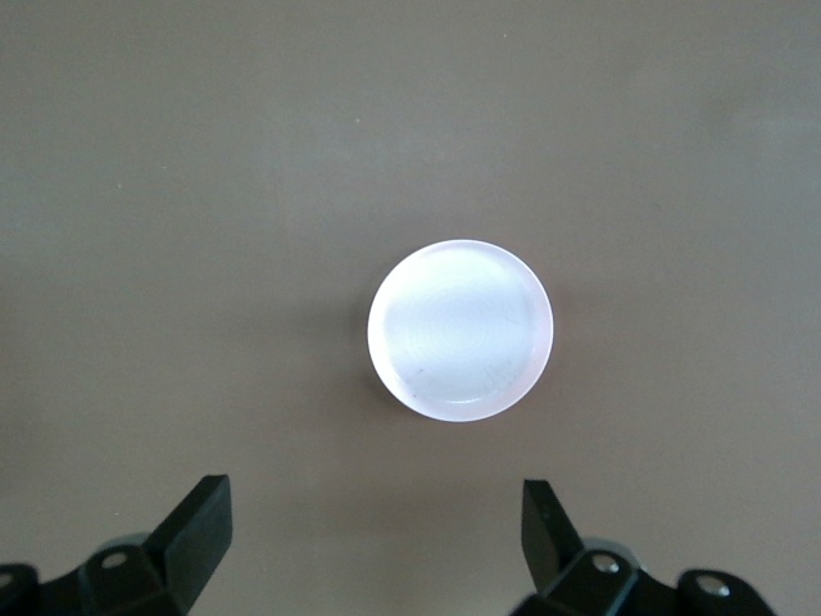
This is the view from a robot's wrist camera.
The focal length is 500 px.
Is the breadth of the plate smaller than 0.092 m? (yes/no)
No.

What distance separates the plate from the camera in m?
0.508 m.

